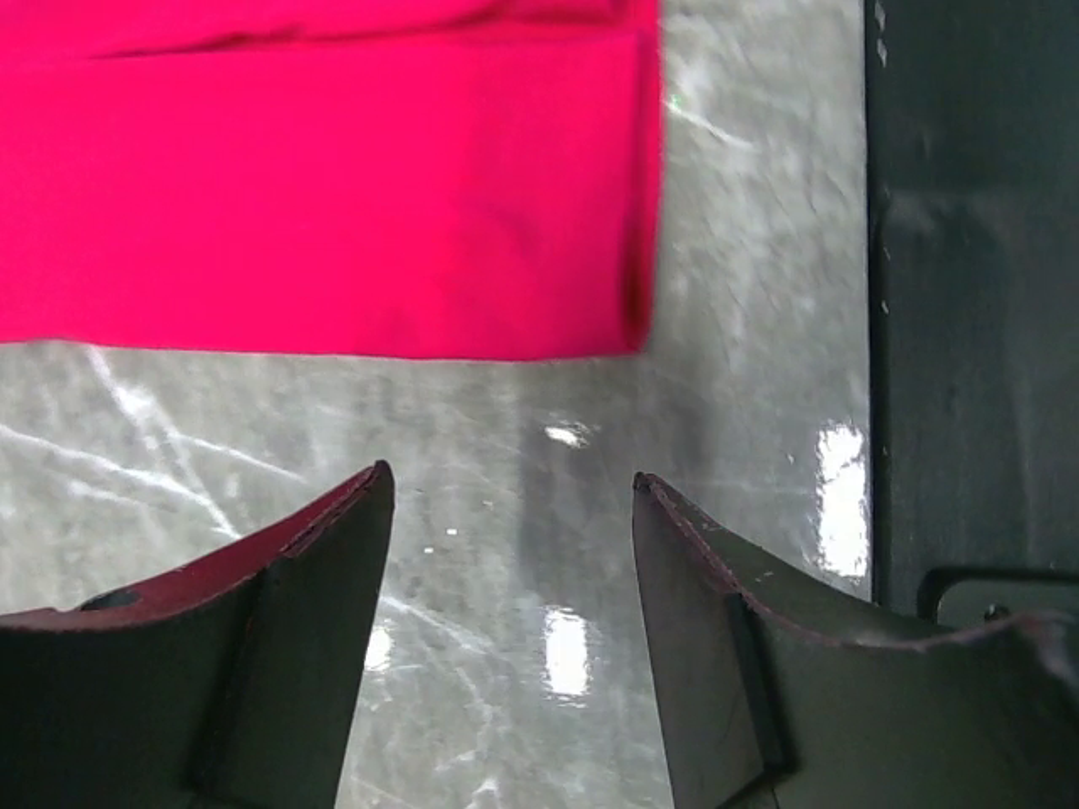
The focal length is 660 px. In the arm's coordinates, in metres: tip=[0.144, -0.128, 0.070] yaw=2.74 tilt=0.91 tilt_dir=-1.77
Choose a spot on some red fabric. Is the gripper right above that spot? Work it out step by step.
Red fabric: at (388, 177)
Where the gripper would land: (571, 465)
Offset right in the image ≈ -0.061 m
Offset up in the image ≈ 0.096 m
Image right, in the arm's axes = (cos(yaw), sin(yaw)) = (cos(2.74), sin(2.74)) = (-0.920, 0.391)
Image up, in the arm's axes = (-sin(yaw), cos(yaw)) = (-0.391, -0.920)
Move = offset right × image right + offset up × image up = -0.061 × (-0.920, 0.391) + 0.096 × (-0.391, -0.920) = (0.019, -0.112) m
New position = tip + move = (0.144, -0.128) + (0.019, -0.112) = (0.163, -0.240) m
Length of the move = √(0.019² + (-0.112)²) = 0.114 m
Lined up (within 0.02 m)? 0.114 ≥ 0.02, so no
